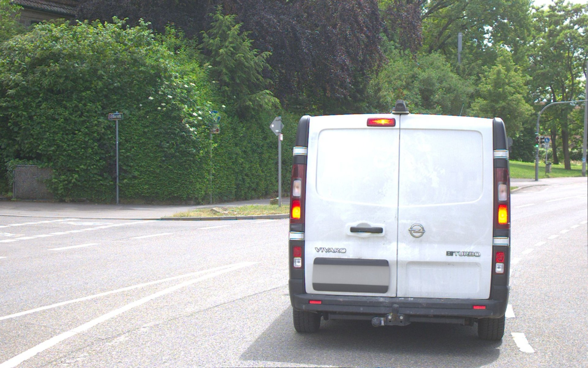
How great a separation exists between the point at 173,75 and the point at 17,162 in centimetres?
545

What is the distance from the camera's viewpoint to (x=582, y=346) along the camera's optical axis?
9.15 metres

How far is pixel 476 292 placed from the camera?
26.9 ft

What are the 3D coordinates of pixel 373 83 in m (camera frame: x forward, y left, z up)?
(49.09, -3.83, 4.50)

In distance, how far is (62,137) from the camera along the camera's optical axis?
31.8 meters

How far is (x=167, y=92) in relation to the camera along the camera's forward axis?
33169 millimetres

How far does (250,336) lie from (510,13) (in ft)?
195

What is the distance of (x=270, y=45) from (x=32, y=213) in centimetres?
1353

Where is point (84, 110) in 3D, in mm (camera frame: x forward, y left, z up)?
(32367, 6417, 2125)

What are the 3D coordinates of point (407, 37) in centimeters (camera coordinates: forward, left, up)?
(5850, -645, 787)

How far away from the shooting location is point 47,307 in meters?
10.7

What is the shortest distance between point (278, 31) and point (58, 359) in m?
30.4

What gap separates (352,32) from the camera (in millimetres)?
40433

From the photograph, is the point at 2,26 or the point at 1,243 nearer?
the point at 1,243

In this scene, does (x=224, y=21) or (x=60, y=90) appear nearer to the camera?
(x=60, y=90)

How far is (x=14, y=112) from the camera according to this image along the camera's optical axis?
31762 millimetres

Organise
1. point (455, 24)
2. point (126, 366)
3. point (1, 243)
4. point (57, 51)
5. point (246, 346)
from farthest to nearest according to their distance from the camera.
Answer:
point (455, 24) → point (57, 51) → point (1, 243) → point (246, 346) → point (126, 366)

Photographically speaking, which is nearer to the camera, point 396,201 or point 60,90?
point 396,201

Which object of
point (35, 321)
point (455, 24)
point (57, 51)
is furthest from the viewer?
point (455, 24)

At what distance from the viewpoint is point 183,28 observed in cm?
3870

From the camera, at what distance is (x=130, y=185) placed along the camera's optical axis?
32.6 m

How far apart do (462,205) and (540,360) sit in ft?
4.69

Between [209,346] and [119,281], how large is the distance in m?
4.60
